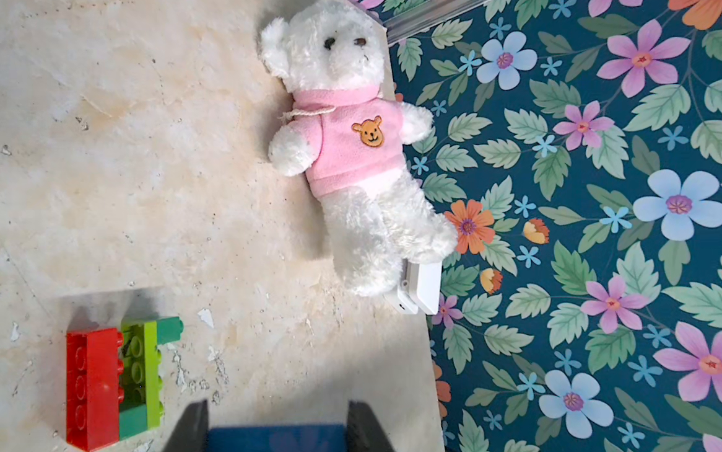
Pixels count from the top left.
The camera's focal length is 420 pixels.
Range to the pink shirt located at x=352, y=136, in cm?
45 centimetres
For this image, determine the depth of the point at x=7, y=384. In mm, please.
215 millimetres
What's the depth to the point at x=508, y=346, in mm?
752 millimetres
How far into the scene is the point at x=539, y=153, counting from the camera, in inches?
28 inches
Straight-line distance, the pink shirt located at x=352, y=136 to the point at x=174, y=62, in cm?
19 centimetres
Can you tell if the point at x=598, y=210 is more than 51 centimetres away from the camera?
Yes
